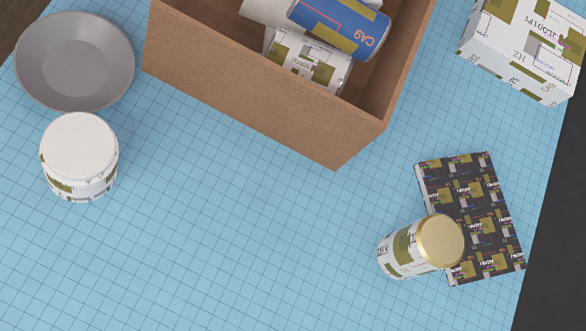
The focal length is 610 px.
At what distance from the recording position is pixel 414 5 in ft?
2.82

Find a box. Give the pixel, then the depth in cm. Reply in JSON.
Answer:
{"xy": [525, 39], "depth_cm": 95.9}

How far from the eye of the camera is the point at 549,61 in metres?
0.96

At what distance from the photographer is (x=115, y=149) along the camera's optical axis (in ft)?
2.21

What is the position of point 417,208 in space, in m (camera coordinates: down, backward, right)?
(0.062, -0.876, 0.178)

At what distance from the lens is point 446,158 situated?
896mm

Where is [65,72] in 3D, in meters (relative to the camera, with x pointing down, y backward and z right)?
(-0.121, -0.782, -0.295)

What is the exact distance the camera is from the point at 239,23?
87.9 centimetres

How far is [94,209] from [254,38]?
1.086 ft

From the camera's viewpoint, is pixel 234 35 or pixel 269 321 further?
pixel 234 35

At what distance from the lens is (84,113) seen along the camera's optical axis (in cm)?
67.4

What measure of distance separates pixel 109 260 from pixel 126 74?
0.787 ft

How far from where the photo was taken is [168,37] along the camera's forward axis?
713 mm

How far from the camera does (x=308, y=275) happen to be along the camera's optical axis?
80.0 cm

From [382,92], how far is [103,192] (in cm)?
36.9

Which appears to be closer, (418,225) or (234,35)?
(418,225)

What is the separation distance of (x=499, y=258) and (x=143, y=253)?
1.610ft

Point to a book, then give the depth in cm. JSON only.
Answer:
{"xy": [476, 213], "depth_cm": 88.2}
